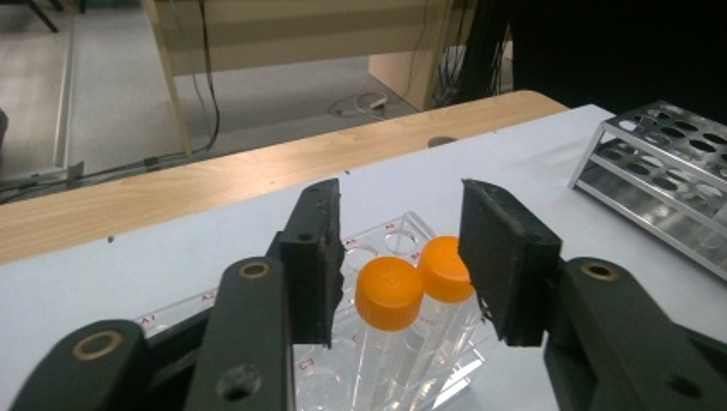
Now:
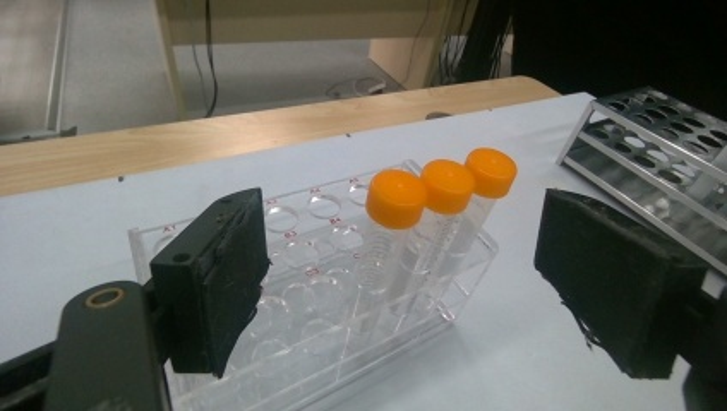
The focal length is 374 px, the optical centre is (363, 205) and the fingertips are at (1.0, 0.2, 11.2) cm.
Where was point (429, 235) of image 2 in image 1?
[434, 320]
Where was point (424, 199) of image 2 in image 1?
[423, 294]
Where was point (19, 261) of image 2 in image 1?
out of view
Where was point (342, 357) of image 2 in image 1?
out of view
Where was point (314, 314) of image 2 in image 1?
out of view
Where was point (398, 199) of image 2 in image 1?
[389, 299]
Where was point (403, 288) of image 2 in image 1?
[411, 369]
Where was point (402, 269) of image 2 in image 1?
[408, 351]
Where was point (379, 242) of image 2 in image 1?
[375, 339]
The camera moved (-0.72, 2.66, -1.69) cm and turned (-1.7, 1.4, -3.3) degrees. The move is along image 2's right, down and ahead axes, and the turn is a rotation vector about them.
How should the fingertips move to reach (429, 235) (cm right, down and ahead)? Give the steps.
Match in image 1: (434, 320)
Lens distortion: small
Without the rotation = (434, 320) rotated by (1.7, -1.4, 3.3) degrees = (418, 311)
Disparity in y = 311 − 235 = 76 px
Pixels from centre = 311 − 205 = 106 px
Depth = (focal length × move down − pixels from centre × move ahead) / disparity = (374 × 2.66 − 106 × (-1.69)) / 76 = (994.84 − (-179.14)) / 76 = 1173.98 / 76 = 15.4 cm
Right of the camera = (x − centre x) × depth / focal length = (429 − 363) × 15.4 / 374 = 2.7 cm
Down from the camera = (y − centre y) × depth / focal length = (235 − 205) × 15.4 / 374 = 1.2 cm
Offset = (right, down, depth) − fingertips = (2.7, 1.2, 15.4) − (1.0, 0.2, 11.2) = (1.7, 1.0, 4.2) cm
If I closed now, would that point be between the fingertips? no
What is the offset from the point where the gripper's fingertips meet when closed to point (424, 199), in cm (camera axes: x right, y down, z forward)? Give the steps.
Match in image 1: (423, 294)
Lens distortion: small
Without the rotation = (423, 294) rotated by (1.7, -1.4, 3.3) degrees = (408, 285)
Disparity in y = 285 − 199 = 86 px
Pixels from centre = 285 − 205 = 80 px
Depth = (focal length × move down − pixels from centre × move ahead) / disparity = (374 × 2.66 − 80 × (-1.69)) / 86 = (994.84 − (-135.2)) / 86 = 1130.04 / 86 = 13.1 cm
Right of the camera = (x − centre x) × depth / focal length = (424 − 363) × 13.1 / 374 = 2.1 cm
Down from the camera = (y − centre y) × depth / focal length = (199 − 205) × 13.1 / 374 = -0.2 cm
Offset = (right, down, depth) − fingertips = (2.1, -0.2, 13.1) − (1.0, 0.2, 11.2) = (1.1, -0.4, 1.9) cm
If I closed now, would that point be between the fingertips? no
